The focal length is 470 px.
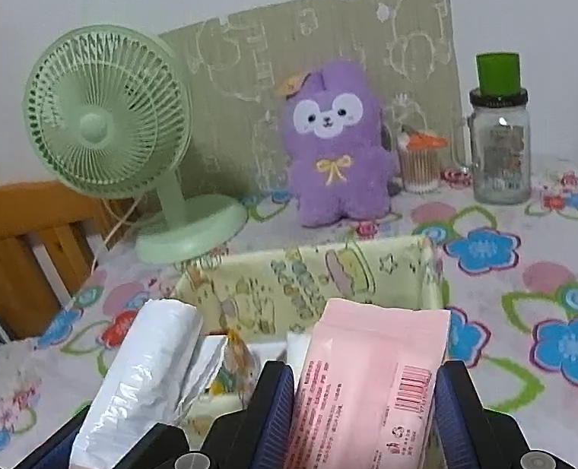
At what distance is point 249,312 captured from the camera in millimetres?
393

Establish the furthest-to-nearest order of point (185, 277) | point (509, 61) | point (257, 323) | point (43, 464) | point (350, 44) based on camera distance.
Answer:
point (350, 44) → point (509, 61) → point (257, 323) → point (185, 277) → point (43, 464)

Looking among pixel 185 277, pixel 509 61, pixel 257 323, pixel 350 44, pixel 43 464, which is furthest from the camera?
pixel 350 44

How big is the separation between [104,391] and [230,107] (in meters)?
0.612

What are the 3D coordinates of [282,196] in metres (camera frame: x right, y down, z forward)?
(-0.010, -0.057, 0.712)

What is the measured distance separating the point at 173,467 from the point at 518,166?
20.99 inches

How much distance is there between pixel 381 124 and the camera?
0.599m

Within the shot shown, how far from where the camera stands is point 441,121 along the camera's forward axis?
25.43 inches

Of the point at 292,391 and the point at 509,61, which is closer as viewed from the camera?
the point at 292,391

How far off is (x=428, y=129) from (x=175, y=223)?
1.276 feet

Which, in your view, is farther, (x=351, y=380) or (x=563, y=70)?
(x=563, y=70)

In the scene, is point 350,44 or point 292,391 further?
point 350,44

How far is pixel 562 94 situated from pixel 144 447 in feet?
2.283

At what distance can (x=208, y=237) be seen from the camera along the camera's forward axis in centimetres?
62.6

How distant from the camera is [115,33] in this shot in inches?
17.67

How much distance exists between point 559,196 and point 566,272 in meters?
0.172

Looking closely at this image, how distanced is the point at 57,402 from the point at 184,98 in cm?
34.7

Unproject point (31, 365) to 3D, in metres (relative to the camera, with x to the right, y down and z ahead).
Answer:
(-0.311, 0.147, 0.482)

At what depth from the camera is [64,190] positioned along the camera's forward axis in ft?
2.537

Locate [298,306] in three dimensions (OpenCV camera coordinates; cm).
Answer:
(0.7, 5.9, 37.9)

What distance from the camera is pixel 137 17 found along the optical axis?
64.4 centimetres

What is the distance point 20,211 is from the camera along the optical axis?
2.688 feet

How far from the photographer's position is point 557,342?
328mm
